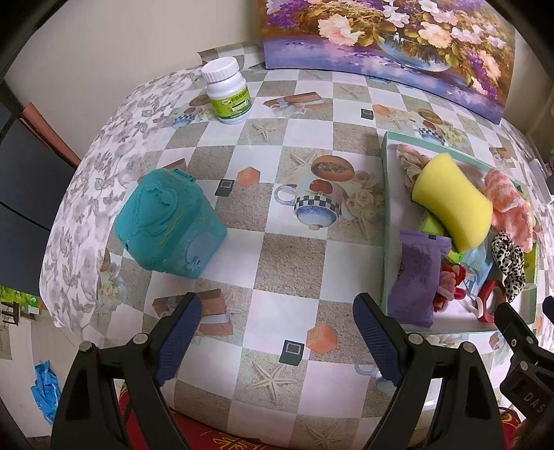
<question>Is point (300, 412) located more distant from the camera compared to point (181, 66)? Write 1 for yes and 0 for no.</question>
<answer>0</answer>
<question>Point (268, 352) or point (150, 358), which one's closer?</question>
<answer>Point (150, 358) is nearer the lens.</answer>
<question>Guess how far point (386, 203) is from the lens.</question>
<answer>About 20.2 centimetres.</answer>
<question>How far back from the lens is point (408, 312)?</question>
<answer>Point (408, 312) sits about 16.0 centimetres away.</answer>
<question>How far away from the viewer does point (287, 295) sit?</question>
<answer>Roughly 20.5 centimetres from the viewpoint.</answer>
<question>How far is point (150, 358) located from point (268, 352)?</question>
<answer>~15.0 centimetres</answer>
